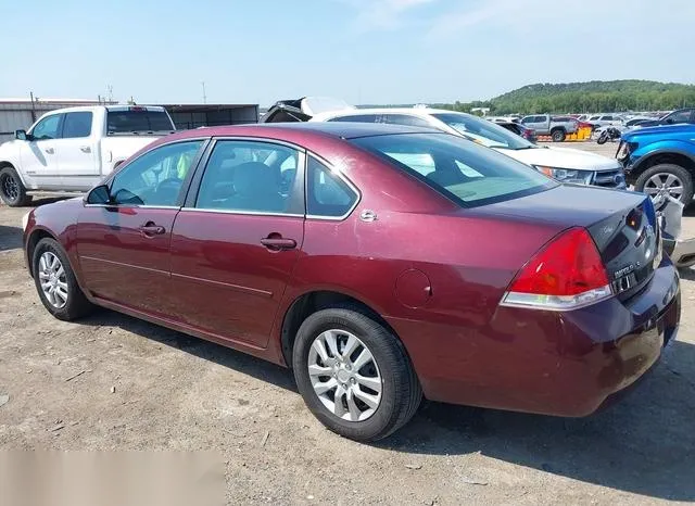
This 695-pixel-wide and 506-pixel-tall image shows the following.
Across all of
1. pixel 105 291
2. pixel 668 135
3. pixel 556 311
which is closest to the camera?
pixel 556 311

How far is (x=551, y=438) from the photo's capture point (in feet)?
10.4

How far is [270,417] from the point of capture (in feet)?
11.3

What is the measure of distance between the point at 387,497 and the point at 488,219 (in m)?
1.30

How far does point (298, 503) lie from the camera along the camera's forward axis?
8.86 ft

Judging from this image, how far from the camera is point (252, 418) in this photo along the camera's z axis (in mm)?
3441

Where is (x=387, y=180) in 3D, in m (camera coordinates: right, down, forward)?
(0.19, -0.35, 2.98)

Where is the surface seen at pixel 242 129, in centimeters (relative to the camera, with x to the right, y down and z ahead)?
(-64, -75, 374)

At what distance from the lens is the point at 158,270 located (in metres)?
3.93

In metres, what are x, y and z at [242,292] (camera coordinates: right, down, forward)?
(-0.59, 0.22, 3.44)

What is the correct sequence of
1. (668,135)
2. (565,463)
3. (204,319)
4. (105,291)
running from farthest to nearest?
(668,135) > (105,291) > (204,319) > (565,463)

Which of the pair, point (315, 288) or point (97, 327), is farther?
point (97, 327)

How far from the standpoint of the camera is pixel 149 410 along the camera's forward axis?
3.55 meters

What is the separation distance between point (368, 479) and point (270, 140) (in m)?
1.90

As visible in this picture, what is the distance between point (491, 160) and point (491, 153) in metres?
0.17

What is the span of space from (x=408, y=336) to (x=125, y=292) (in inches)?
92.8

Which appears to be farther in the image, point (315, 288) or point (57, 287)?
point (57, 287)

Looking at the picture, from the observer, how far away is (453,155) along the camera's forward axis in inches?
142

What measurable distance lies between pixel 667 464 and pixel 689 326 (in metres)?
2.04

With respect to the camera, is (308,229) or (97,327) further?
(97,327)

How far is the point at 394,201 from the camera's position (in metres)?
2.90

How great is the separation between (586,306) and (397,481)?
1160 mm

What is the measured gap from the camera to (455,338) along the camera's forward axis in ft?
8.84
